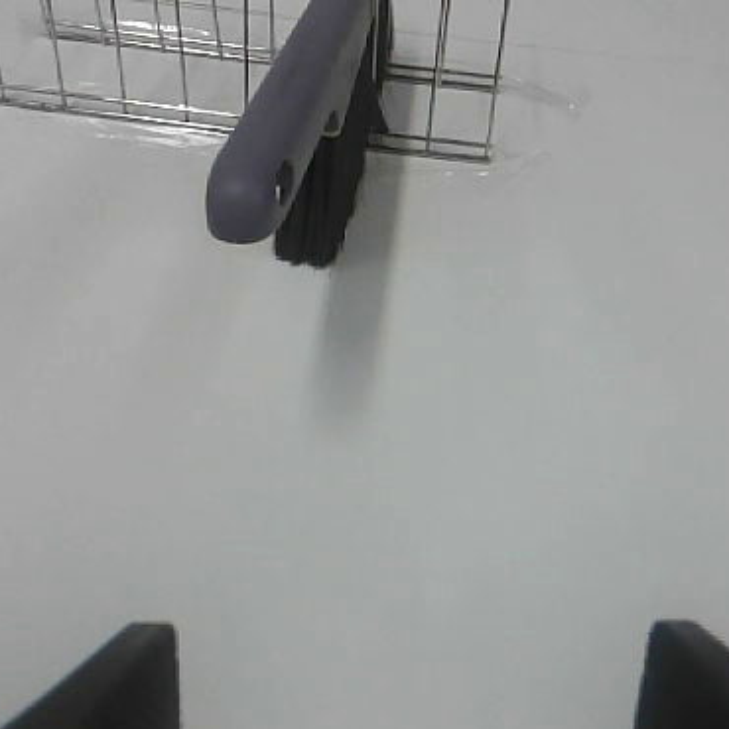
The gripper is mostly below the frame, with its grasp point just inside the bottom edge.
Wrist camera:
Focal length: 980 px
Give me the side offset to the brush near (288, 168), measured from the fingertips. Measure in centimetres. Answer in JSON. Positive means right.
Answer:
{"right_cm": -3.9}
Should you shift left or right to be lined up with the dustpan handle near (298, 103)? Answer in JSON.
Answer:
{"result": "left"}
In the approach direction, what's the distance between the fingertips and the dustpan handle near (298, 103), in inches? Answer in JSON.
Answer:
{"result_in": 12.2}
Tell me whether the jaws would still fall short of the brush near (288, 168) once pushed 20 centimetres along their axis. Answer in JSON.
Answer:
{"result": true}
